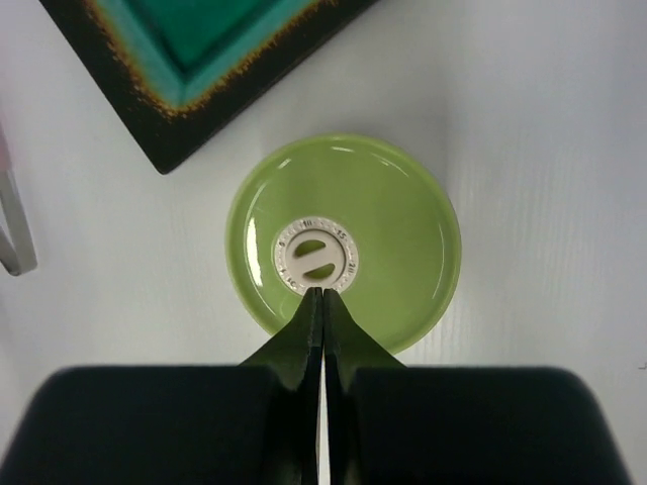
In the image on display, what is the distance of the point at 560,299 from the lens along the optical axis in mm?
241

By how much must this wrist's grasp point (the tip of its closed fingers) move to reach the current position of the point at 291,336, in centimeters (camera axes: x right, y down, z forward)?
(-0.7, 0.3, -5.3)

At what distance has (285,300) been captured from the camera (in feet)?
0.651

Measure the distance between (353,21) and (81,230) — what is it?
0.821 ft

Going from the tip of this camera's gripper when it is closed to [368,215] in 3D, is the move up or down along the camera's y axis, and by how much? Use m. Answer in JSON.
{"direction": "up", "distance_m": 0.034}

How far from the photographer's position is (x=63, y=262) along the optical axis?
31.7 cm

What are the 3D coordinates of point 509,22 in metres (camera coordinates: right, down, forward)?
(0.097, -0.120, 0.210)

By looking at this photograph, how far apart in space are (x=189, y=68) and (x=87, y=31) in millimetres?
65

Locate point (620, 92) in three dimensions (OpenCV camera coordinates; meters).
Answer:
(0.155, -0.082, 0.207)

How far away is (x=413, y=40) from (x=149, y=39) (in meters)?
0.161

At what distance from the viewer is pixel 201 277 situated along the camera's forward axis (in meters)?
0.292

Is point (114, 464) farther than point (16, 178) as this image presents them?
No

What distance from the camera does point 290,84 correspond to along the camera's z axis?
0.243 m

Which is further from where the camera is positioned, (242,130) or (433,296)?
(242,130)

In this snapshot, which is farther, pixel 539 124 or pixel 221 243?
pixel 221 243

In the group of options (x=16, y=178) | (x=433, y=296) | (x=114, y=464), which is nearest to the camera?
(x=114, y=464)

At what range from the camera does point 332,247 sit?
18.7 cm

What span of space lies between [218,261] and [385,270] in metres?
0.144

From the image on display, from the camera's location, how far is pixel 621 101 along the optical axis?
0.208 metres

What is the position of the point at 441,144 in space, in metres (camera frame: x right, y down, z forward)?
(0.067, -0.060, 0.233)

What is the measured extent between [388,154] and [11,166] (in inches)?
11.92

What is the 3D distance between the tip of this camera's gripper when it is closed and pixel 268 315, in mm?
61

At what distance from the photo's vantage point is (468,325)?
0.258 meters

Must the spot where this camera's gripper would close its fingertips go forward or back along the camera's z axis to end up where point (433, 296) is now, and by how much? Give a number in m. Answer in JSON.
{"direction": "forward", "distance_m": 0.036}

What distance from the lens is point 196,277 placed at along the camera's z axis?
0.960 ft

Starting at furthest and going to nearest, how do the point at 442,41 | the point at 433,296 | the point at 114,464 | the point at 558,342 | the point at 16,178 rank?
the point at 16,178 → the point at 558,342 → the point at 442,41 → the point at 433,296 → the point at 114,464

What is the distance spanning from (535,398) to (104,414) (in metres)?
0.034
